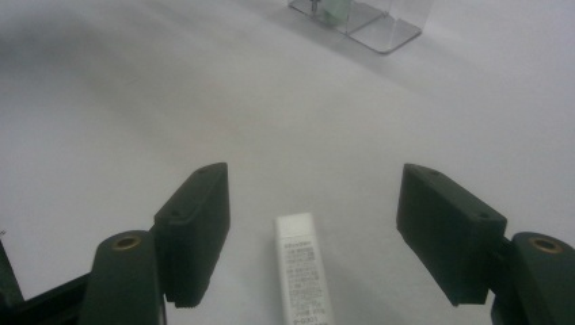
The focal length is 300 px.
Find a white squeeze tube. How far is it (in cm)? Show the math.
Location: (303, 274)
Edges: (279, 274), (324, 268)
Apparent size = √((324 - 279)² + (274 - 268)²) = 45 px
True size ≈ 1.9 cm
Depth = focal length × true size / apparent size = 300 × 1.9 / 45 = 12.7 cm
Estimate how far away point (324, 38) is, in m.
0.264
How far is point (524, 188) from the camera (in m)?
0.167
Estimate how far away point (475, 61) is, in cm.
23.7
